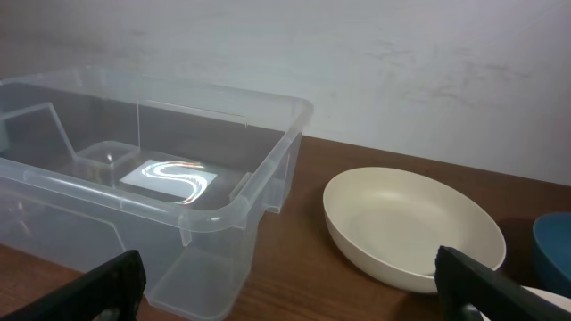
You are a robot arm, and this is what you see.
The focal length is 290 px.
1. Left/right offset of the container near <224, 111> with respect to the end effector?
Left: 8.9 cm.
2. 27 cm forward along the gripper axis — would that still leave it short of the container near <224, 111>? True or false?
True.
